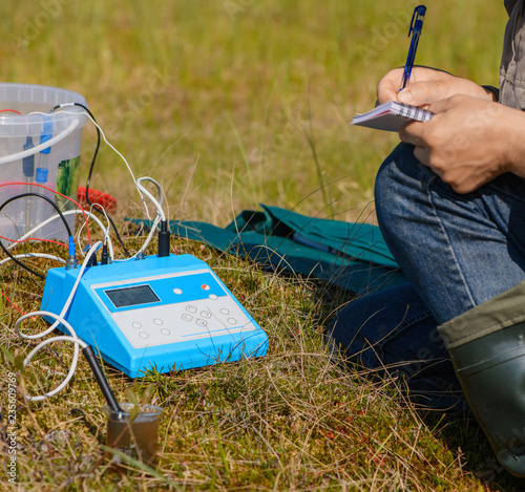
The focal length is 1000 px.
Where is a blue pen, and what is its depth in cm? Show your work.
Position in the image: (414, 41)
Endpoints: (403, 88), (421, 5)
Size in the image = √((421 − 403)² + (88 − 5)²) = 85 px
True size ≈ 11.1 cm
Distance from the camera = focal length × true size ÷ size in the image = 1000 × 11.1 ÷ 85 = 130.6 cm
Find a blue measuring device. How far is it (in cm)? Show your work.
Position in the image: (154, 314)
Endpoints: (43, 295), (266, 335)
Size in the image = √((266 − 43)² + (335 − 295)²) = 227 px
True size ≈ 31.7 cm
Distance from the camera = focal length × true size ÷ size in the image = 1000 × 31.7 ÷ 227 = 139.6 cm
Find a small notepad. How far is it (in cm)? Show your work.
Position in the image: (392, 116)
Endpoints: (352, 121), (432, 112)
Size in the image = √((432 − 352)² + (121 − 112)²) = 81 px
True size ≈ 9.8 cm
Distance from the camera = focal length × true size ÷ size in the image = 1000 × 9.8 ÷ 81 = 121.0 cm
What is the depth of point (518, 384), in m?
1.19
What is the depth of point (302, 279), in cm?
166.6
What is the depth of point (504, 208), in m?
1.23
